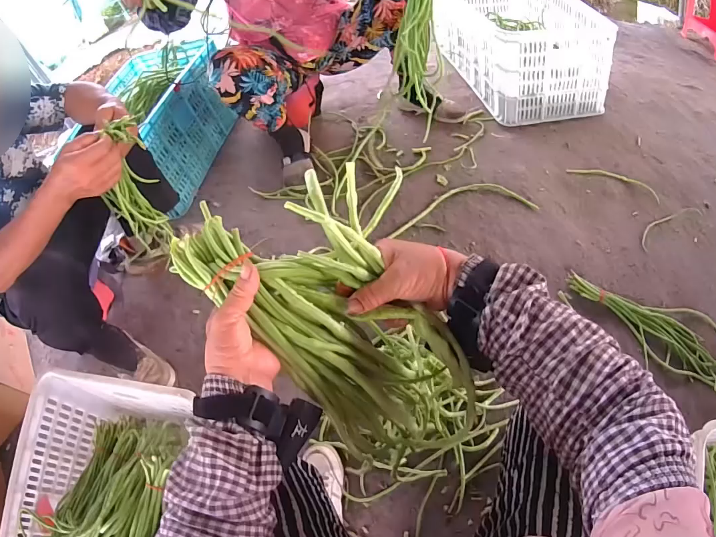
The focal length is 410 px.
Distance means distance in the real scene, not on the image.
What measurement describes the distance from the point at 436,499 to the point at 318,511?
0.37 m

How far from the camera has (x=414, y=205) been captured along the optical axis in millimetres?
1001

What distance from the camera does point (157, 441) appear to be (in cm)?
56.1

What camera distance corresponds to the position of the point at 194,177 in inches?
46.83

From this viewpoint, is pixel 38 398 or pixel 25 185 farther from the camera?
pixel 25 185

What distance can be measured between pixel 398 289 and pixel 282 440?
16.9cm

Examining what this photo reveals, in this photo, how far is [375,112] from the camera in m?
1.22

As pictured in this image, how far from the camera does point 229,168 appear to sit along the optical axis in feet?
3.96

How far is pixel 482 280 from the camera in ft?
1.12

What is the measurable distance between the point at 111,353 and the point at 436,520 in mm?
722

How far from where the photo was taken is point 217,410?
307 millimetres

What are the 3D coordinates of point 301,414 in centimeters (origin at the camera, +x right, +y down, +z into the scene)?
(-4.9, 13.1, 35.1)

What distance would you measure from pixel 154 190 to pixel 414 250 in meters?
0.71

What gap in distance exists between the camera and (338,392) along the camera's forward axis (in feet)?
1.24

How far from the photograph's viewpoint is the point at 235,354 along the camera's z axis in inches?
12.81

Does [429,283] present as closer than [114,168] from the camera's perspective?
Yes

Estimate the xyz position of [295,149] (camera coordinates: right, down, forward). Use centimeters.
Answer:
(-16.9, -34.0, 112.6)

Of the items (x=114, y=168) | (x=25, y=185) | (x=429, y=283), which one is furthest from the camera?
(x=25, y=185)

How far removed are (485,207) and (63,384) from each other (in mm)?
1009

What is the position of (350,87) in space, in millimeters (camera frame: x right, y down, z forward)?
(-6, -624, 1320)

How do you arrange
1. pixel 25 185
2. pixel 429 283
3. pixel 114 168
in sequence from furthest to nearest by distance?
pixel 25 185 → pixel 114 168 → pixel 429 283

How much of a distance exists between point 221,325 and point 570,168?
39.39 inches
